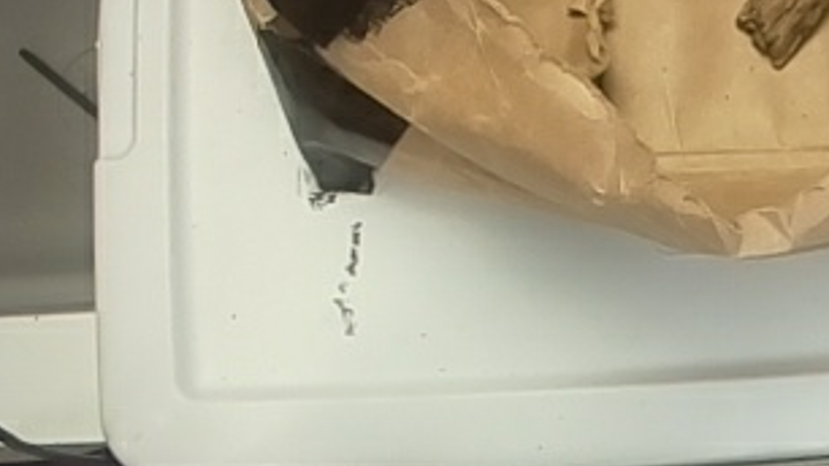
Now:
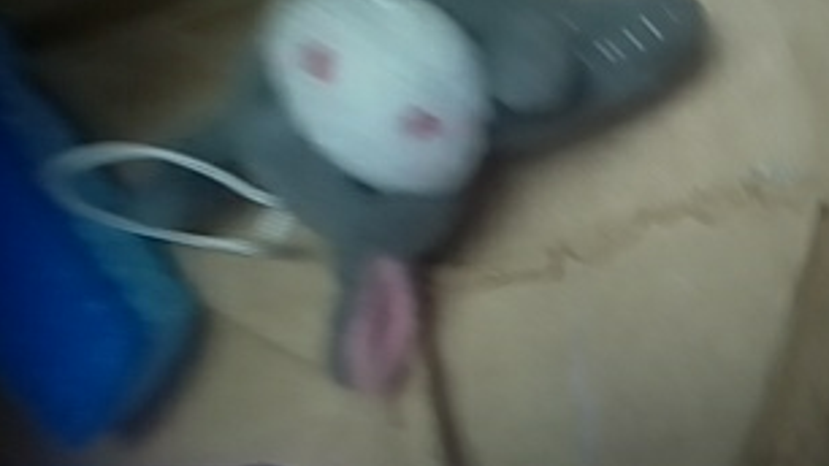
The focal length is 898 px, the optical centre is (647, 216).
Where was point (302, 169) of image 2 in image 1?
out of view
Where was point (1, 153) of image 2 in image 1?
out of view
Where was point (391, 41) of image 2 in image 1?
out of view
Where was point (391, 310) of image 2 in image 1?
out of view
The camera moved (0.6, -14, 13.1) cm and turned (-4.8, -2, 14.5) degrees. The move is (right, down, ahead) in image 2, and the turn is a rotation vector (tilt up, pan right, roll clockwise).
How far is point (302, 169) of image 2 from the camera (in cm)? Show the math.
Same point in image 1: out of view, so can't triangulate
Depth by eye ≈ 12.0 cm
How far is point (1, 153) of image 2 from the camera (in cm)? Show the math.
Same point in image 1: out of view, so can't triangulate
Depth by eye ≈ 13.5 cm
